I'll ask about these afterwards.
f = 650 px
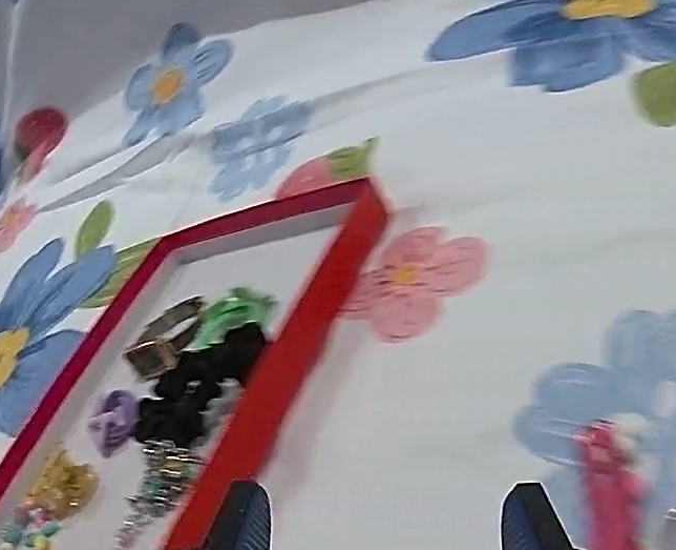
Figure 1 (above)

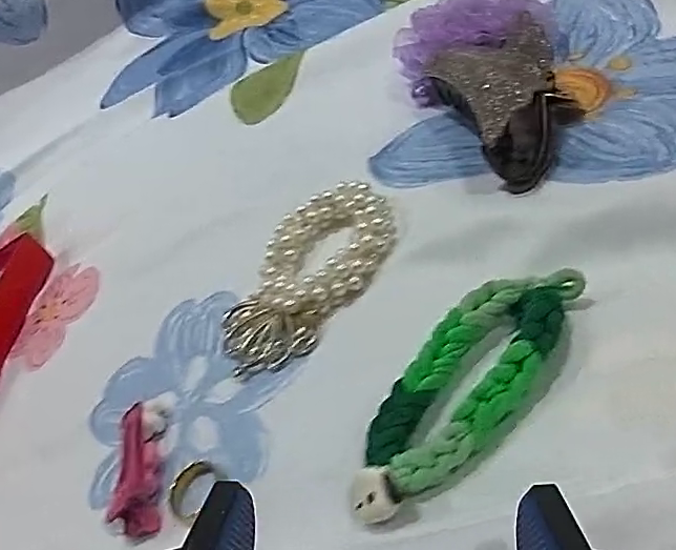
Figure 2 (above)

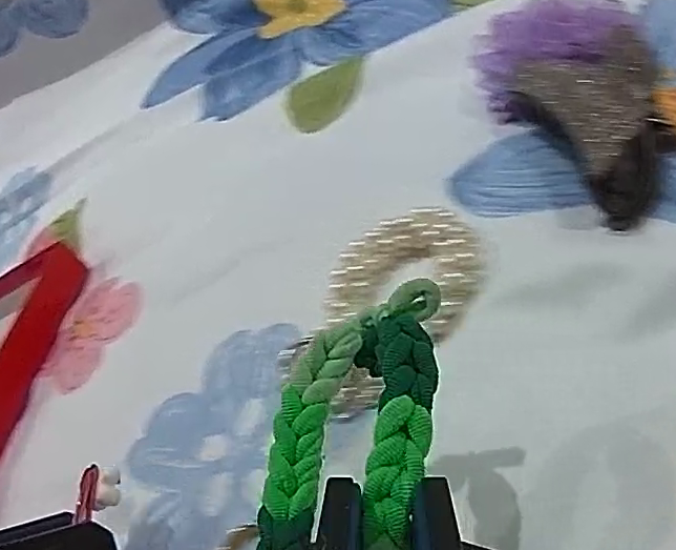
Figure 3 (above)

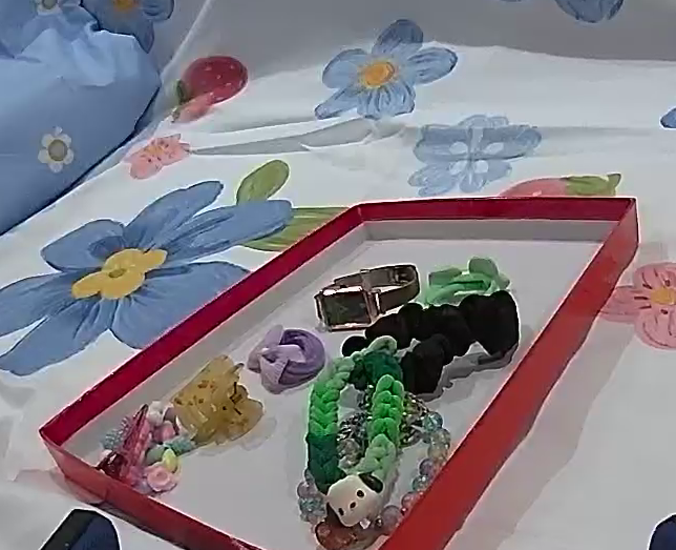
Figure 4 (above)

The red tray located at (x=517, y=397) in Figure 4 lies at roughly 0.236m from the camera.
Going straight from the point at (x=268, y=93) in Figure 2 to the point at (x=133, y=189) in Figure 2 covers 0.104m.
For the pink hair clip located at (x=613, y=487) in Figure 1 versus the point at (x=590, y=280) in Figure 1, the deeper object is the point at (x=590, y=280) in Figure 1.
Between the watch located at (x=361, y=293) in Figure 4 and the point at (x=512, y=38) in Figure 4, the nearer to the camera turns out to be the watch located at (x=361, y=293) in Figure 4.
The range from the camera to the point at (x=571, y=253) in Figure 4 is 0.369m.
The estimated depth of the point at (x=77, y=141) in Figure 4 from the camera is 0.727m.
